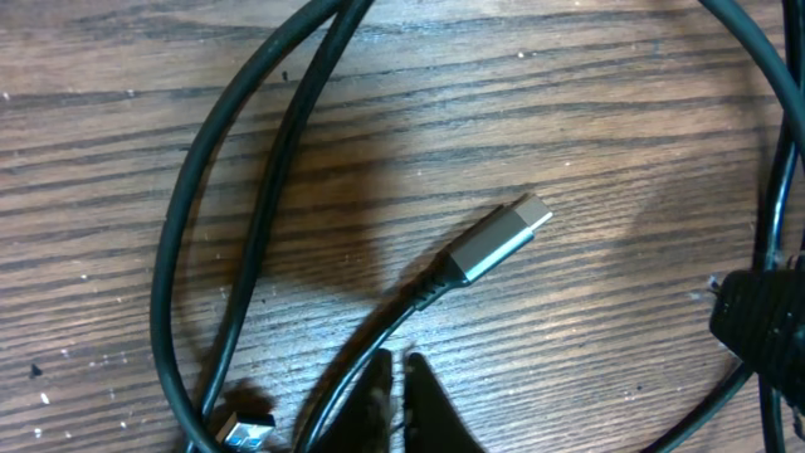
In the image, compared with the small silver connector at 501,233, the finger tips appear lower.
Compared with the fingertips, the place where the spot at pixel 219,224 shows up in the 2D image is higher.
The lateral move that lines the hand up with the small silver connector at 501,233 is 1.0 in to the right.
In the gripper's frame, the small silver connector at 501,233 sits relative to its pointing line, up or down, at 0.9 in up.
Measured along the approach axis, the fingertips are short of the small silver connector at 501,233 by 0.9 in.
